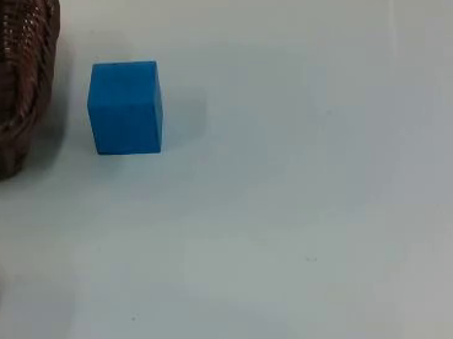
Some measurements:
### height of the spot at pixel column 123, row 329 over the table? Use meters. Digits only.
0.000

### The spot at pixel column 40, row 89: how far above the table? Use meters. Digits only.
0.067

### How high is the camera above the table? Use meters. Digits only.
0.387

